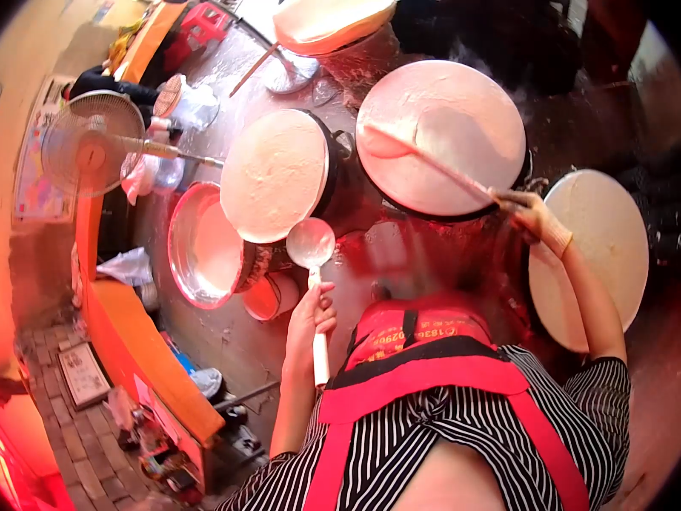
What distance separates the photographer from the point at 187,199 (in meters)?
1.02

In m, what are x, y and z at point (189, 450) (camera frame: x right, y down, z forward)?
(-0.850, 1.109, 0.992)

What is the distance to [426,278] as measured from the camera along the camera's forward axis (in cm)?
134.9

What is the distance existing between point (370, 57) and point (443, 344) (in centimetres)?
78.4

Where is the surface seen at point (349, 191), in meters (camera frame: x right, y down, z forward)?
(0.027, -0.184, 0.743)

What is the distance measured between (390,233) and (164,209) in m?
2.25

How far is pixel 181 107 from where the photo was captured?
1715 millimetres

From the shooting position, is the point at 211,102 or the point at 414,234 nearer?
the point at 414,234

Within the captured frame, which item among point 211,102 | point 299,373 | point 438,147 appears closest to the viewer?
point 299,373

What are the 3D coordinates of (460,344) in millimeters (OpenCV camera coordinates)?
(143, 104, 276)

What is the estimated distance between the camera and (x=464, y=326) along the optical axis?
16.50 inches

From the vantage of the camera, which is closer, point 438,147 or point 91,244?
point 438,147

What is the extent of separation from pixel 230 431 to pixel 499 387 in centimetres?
241.5

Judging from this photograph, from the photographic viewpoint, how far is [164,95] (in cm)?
145.0

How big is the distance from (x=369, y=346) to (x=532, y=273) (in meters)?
0.35

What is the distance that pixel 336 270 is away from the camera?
4.921 feet

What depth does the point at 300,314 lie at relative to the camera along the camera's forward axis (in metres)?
0.39

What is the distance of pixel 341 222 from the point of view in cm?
80.2

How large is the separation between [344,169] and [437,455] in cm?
66.0

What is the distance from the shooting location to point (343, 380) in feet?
0.93

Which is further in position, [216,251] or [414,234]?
[414,234]

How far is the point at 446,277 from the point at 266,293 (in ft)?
3.17

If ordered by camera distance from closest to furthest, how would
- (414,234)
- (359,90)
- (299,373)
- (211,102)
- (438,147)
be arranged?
(299,373) → (438,147) → (359,90) → (414,234) → (211,102)
